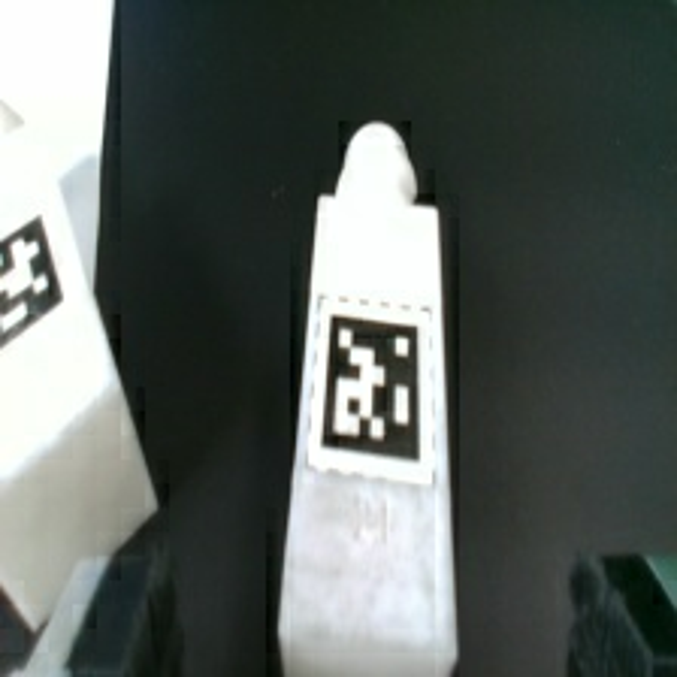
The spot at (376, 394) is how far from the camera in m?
0.097 m
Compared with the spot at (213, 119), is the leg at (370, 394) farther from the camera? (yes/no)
no
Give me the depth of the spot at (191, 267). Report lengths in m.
0.149 m
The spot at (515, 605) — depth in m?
0.113 m
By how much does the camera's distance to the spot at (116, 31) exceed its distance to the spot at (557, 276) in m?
0.045 m
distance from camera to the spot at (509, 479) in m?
0.125 m
